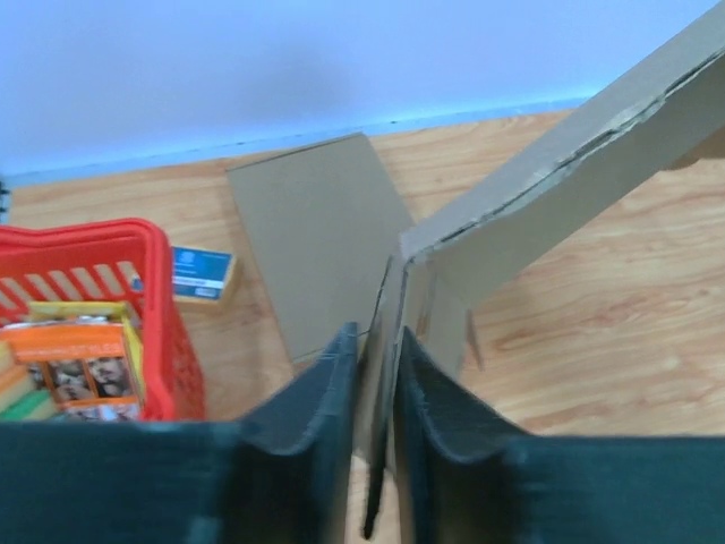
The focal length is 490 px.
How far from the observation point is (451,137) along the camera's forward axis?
714mm

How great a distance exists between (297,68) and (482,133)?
0.28m

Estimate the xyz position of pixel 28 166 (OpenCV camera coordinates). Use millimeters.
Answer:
(-449, -143, 671)

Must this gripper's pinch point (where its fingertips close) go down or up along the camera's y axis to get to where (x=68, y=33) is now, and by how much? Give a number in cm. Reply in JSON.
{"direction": "up", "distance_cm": 27.3}

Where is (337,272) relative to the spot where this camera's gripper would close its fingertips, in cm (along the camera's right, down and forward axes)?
(-3.1, -1.8, 38.3)

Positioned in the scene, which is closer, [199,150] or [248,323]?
[248,323]

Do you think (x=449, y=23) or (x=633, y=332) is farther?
(x=449, y=23)

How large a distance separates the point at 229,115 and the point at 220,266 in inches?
9.22

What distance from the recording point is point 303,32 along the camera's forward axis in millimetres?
588

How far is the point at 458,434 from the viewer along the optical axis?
0.235 ft

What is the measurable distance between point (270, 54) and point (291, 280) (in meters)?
0.29

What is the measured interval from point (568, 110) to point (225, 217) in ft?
1.77

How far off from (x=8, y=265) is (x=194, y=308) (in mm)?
232

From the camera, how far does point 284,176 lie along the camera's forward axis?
0.59 metres

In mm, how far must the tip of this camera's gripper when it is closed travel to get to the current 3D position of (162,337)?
200

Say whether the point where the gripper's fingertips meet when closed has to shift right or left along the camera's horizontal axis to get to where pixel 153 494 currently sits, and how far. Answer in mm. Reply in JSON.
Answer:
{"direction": "left", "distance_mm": 17}

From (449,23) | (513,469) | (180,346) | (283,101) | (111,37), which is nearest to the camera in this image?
(513,469)

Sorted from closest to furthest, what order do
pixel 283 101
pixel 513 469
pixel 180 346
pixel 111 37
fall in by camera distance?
pixel 513 469, pixel 180 346, pixel 111 37, pixel 283 101

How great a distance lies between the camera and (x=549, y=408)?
528mm

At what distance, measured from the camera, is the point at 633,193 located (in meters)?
0.68

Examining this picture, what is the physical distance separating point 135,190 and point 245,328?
0.25 meters

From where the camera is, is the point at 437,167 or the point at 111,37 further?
the point at 437,167

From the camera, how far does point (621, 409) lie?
1.735 feet

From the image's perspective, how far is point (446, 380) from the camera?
100mm

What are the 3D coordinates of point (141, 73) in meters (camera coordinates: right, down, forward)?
(-0.262, -0.236, 0.588)

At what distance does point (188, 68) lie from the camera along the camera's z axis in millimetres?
598

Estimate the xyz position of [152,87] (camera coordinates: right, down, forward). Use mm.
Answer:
(-258, -226, 610)
